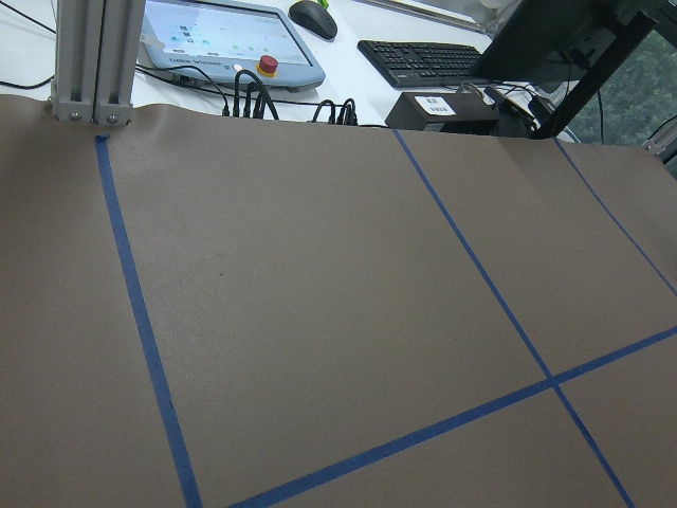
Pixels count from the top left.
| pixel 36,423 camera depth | 31.0 centimetres. |
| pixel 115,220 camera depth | 42.3 centimetres. |
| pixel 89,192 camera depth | 42.9 centimetres. |
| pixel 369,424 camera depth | 41.0 centimetres. |
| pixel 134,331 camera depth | 37.2 centimetres. |
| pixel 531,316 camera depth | 58.9 centimetres. |
